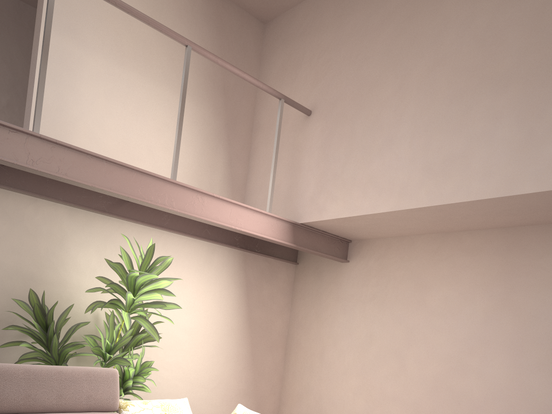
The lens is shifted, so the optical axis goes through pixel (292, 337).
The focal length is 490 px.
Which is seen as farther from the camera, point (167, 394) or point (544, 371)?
point (167, 394)

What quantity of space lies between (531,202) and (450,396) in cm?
152

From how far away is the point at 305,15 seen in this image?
4.33 metres

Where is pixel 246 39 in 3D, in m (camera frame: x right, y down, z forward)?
(-0.43, -2.83, 4.63)

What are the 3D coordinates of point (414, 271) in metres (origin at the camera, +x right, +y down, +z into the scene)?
(1.02, -0.55, 4.09)

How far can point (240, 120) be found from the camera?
4.65 metres

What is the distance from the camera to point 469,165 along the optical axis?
121 inches

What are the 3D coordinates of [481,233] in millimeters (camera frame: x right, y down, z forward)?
(1428, -789, 3690)

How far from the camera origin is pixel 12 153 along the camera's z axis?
2.68m

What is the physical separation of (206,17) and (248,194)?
1536mm

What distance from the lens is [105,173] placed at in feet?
9.95

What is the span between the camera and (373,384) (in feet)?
14.1

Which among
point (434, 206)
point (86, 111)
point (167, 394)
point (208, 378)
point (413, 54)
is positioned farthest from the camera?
point (208, 378)

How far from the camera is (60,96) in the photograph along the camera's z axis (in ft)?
11.7

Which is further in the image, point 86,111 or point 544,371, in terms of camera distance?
point 86,111

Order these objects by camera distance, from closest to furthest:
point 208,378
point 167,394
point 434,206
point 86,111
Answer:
point 434,206 → point 86,111 → point 167,394 → point 208,378

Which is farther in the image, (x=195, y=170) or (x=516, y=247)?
(x=195, y=170)

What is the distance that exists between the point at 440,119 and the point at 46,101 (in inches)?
109

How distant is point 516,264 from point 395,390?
137 cm

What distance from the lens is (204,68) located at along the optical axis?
434cm

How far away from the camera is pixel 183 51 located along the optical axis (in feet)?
13.8

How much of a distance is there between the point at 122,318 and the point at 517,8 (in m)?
3.27

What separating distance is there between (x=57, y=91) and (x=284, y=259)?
2.39 metres
